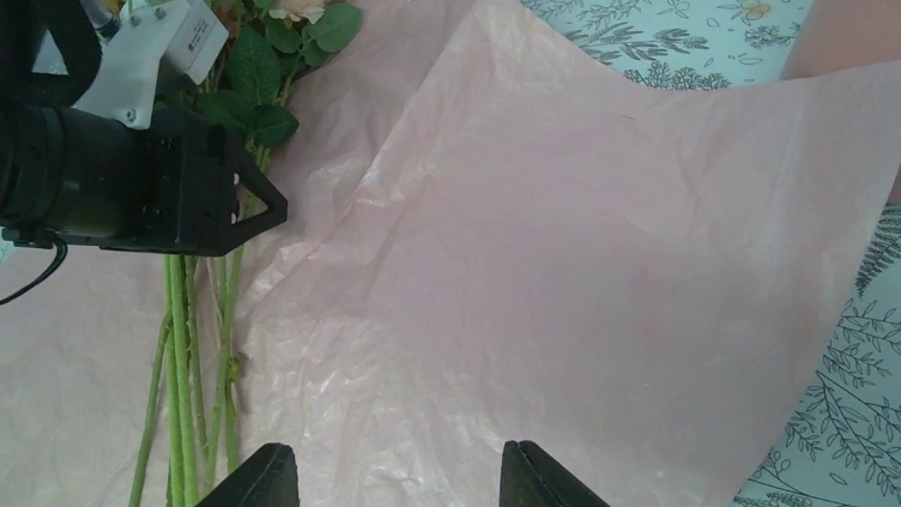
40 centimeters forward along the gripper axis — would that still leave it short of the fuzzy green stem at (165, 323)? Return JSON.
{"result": false}
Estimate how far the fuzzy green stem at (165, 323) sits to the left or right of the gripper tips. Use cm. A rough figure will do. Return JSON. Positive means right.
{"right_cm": -16}
